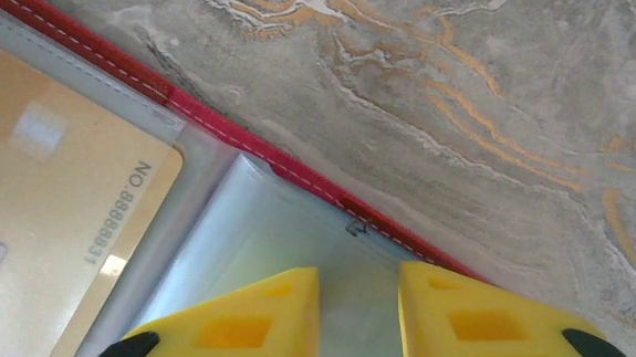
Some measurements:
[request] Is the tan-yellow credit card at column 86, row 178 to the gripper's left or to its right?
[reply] left
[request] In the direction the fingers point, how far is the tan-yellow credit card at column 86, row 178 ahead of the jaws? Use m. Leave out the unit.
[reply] 0.006
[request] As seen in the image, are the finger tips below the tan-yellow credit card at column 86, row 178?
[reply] yes
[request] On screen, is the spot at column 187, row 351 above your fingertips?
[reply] no
